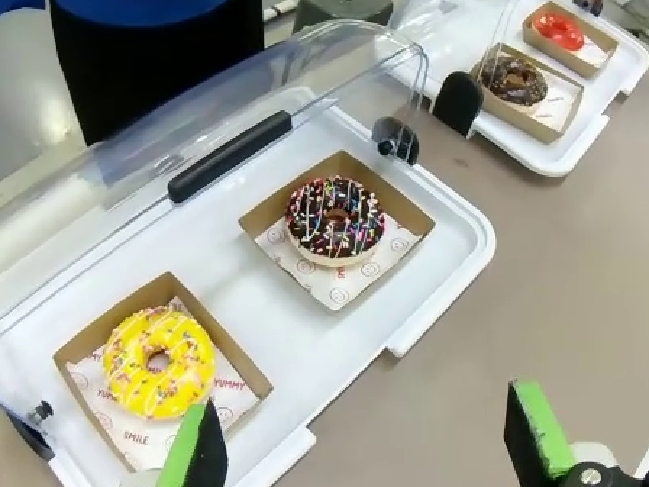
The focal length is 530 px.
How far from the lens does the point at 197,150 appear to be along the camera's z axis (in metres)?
0.330

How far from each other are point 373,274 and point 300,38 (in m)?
0.224

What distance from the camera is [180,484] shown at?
100mm

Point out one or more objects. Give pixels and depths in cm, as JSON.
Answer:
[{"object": "yellow donut", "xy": [160, 361], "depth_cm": 42.8}]

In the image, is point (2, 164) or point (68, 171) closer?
point (68, 171)

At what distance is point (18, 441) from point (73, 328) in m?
0.117

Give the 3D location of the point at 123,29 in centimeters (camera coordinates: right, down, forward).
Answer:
(-29.3, -30.8, 68.0)

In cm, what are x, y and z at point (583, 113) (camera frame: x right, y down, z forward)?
(36.2, -18.3, 66.1)

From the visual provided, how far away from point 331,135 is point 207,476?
19.55 inches

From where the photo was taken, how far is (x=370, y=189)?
534 millimetres

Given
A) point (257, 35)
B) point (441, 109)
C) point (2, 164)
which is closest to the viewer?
point (441, 109)

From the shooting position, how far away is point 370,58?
39.5cm

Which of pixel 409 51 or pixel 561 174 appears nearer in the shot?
pixel 409 51

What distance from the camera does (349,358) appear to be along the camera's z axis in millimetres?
446

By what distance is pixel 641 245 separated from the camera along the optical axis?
0.554 m

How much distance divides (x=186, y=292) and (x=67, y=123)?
1638 millimetres

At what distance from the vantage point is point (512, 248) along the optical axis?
534mm

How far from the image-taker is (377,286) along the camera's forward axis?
1.596 ft
